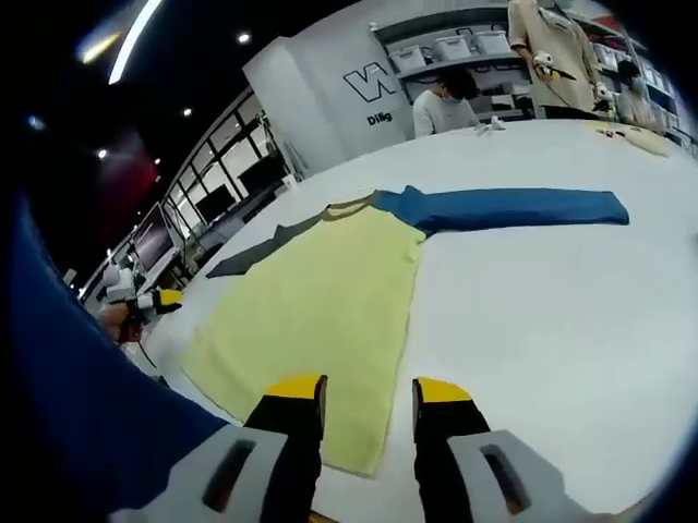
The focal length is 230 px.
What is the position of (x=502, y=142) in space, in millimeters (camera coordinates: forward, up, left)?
(495, 374, -408)

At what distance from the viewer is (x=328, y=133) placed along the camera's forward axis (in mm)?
2362

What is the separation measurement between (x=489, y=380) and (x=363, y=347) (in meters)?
0.107

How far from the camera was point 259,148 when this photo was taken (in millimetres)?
3321

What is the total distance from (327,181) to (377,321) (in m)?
0.818

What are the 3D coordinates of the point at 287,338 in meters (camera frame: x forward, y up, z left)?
(0.238, -0.075, 0.082)

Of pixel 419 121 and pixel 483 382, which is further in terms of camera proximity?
pixel 419 121

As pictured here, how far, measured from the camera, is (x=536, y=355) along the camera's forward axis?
4.57 inches

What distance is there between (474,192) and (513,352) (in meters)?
0.266

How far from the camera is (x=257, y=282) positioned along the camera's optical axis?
384 millimetres

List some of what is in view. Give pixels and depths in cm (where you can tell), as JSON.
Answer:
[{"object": "dressed mannequin torso", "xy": [551, 49]}, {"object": "person", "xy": [442, 109], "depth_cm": 112.8}]

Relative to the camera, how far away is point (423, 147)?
0.741 m

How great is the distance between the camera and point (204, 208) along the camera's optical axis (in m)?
2.468

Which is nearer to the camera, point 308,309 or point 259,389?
point 259,389

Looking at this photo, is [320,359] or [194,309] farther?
[194,309]

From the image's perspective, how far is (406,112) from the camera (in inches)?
85.68

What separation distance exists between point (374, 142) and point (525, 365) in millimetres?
2927

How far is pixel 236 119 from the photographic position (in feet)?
9.702
